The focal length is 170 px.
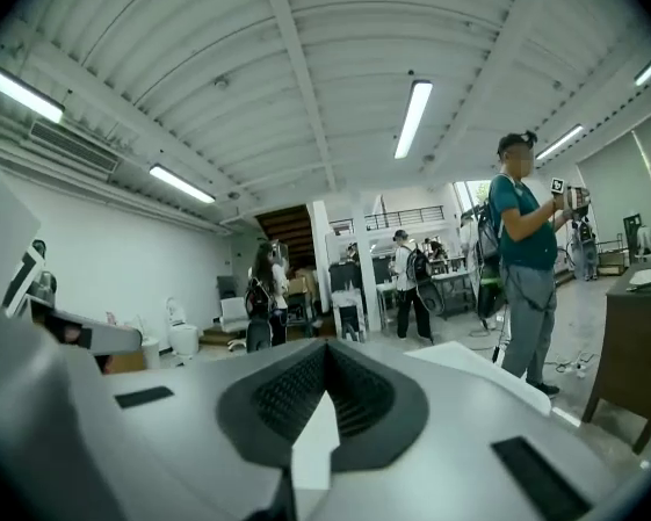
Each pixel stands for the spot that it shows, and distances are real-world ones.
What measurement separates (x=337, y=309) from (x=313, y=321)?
0.65 m

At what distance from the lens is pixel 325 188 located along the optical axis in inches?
128.20

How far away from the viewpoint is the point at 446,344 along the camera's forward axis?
2.945 ft

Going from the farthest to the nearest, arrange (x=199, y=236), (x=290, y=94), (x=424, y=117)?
(x=199, y=236) → (x=424, y=117) → (x=290, y=94)

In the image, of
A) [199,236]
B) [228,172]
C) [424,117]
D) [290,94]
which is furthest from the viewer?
[199,236]

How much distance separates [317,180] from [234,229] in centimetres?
254.9

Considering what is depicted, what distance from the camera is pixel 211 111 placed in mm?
1290

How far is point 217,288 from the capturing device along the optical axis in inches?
158.51

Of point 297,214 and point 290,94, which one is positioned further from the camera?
point 297,214

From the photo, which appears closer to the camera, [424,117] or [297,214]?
[424,117]

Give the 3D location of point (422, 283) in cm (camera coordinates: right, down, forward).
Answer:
(128.0, 31.4, 212.4)

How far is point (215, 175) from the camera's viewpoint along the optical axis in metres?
2.25

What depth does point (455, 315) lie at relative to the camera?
109.85 inches

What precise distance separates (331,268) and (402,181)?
7.411 ft

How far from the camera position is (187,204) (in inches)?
115.37

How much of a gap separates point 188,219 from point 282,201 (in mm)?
1929

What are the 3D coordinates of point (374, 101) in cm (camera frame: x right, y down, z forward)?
(53.2, -175.5, 148.0)

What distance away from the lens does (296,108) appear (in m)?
1.51

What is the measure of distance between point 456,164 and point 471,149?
0.52 metres

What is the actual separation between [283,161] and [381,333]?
3170mm

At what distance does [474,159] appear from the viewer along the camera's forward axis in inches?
101.50

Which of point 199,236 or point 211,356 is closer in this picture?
point 211,356

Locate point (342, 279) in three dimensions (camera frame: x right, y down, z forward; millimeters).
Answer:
(333, 358, 3345)
